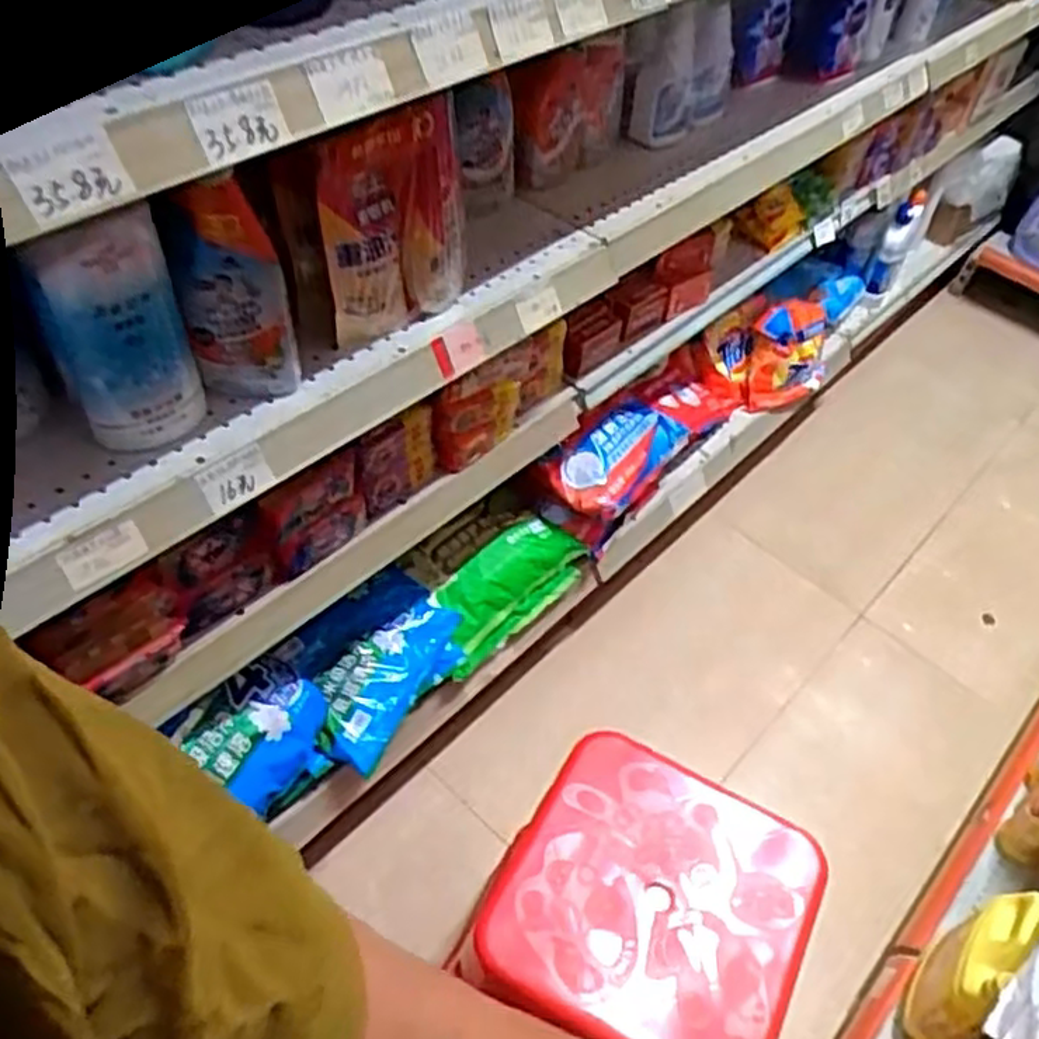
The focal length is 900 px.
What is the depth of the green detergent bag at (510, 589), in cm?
137.8
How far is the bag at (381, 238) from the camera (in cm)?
86.3
